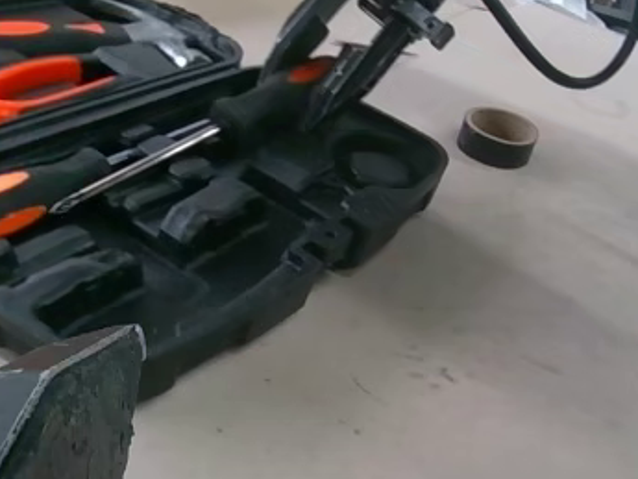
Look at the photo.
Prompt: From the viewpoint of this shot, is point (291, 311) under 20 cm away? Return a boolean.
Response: false

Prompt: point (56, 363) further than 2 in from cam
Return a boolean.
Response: true

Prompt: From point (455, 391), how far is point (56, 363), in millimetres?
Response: 223 mm

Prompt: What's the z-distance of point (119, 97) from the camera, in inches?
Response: 14.6 in

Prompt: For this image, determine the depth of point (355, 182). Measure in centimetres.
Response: 35.8 cm

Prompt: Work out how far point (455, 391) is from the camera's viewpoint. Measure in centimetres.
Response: 28.0 cm

